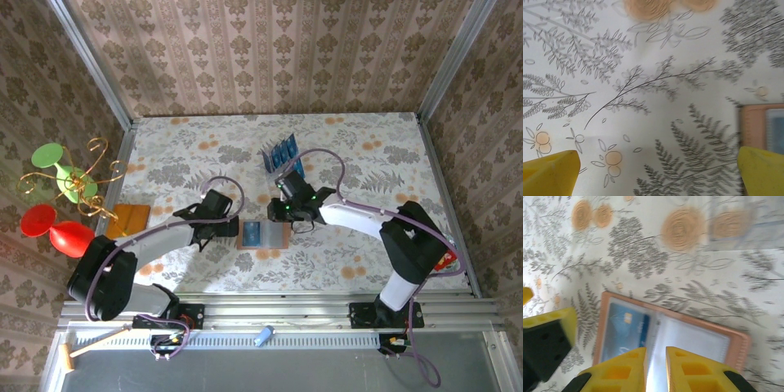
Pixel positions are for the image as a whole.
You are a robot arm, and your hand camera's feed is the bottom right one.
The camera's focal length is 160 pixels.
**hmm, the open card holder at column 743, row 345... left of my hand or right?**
right

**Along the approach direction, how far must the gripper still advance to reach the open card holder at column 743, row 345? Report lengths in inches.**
1.2 in

